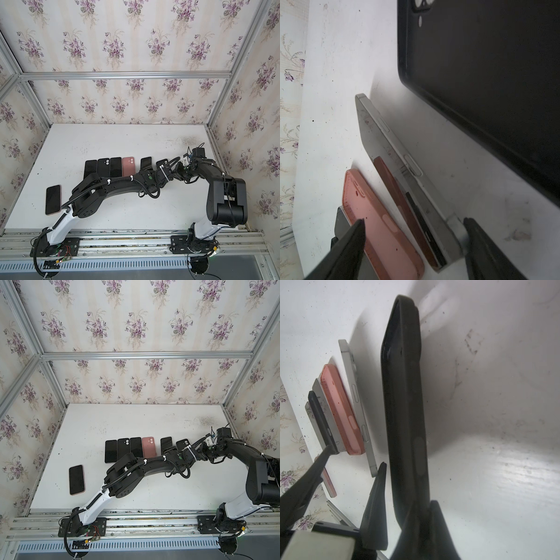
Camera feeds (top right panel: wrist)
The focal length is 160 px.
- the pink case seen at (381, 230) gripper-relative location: 1.6 inches to the left, 3.7 inches down and 2.5 inches forward
